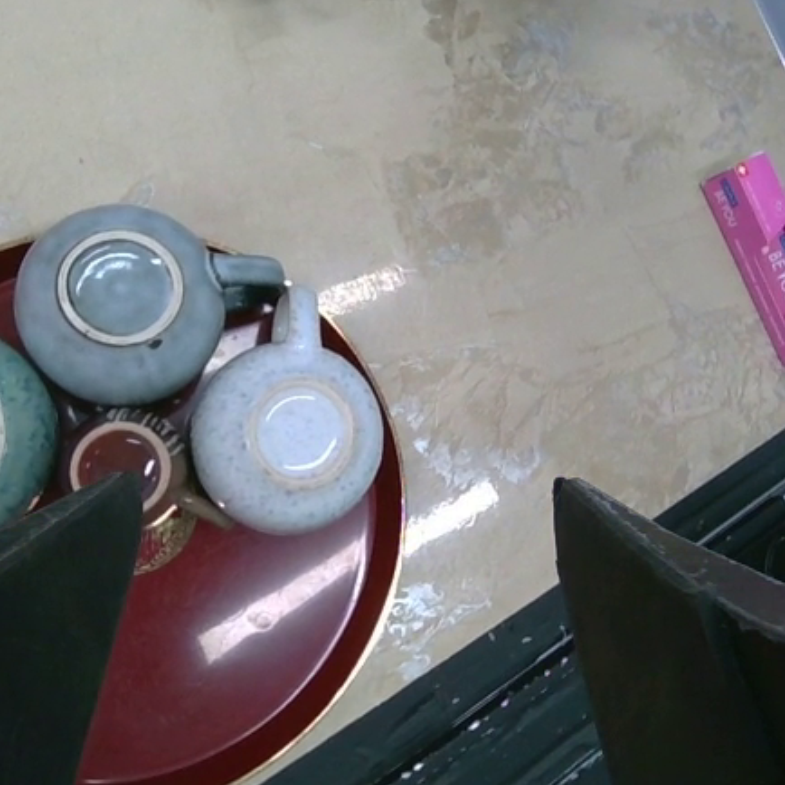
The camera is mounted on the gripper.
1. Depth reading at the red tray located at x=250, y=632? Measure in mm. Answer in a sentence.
It's about 392 millimeters away.
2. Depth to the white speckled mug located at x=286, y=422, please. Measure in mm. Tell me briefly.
Somewhere near 328 millimeters.
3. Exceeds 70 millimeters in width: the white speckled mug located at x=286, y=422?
yes
